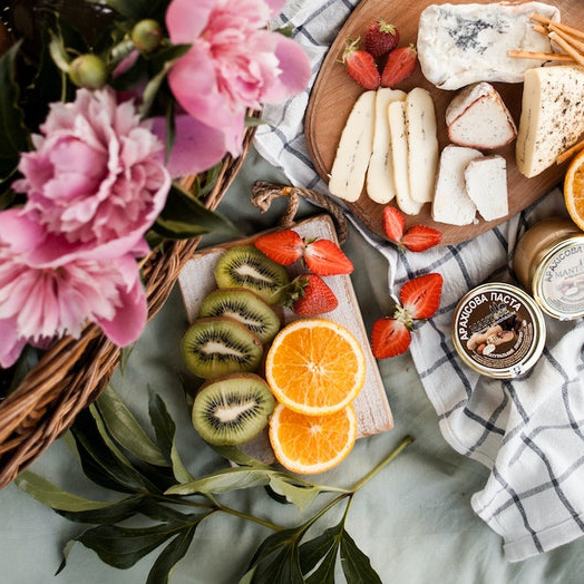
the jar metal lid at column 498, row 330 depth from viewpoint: 89.1 cm
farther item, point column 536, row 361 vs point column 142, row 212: point column 536, row 361
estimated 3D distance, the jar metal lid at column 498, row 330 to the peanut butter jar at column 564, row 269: 7.0 cm
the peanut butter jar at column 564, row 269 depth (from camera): 87.8 cm
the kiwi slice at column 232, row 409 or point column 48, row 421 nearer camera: point column 48, row 421
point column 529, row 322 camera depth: 88.9 cm
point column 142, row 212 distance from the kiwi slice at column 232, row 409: 32.5 cm
